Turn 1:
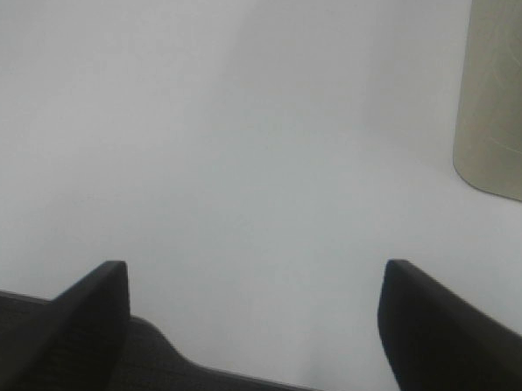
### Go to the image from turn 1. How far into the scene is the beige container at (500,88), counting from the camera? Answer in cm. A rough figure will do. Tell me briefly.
31 cm, roughly.

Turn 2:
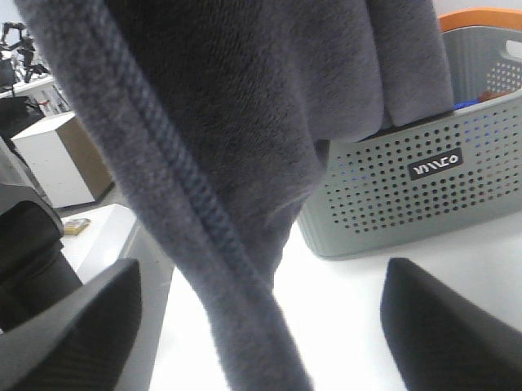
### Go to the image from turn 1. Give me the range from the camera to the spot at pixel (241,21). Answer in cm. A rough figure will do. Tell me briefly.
Close to 52 cm.

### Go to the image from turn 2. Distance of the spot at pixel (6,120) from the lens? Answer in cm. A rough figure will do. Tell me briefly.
Roughly 269 cm.

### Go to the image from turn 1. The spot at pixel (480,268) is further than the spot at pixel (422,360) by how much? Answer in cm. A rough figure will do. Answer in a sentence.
Depth difference is 26 cm.

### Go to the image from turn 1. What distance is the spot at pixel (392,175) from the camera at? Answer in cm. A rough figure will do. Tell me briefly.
Close to 41 cm.

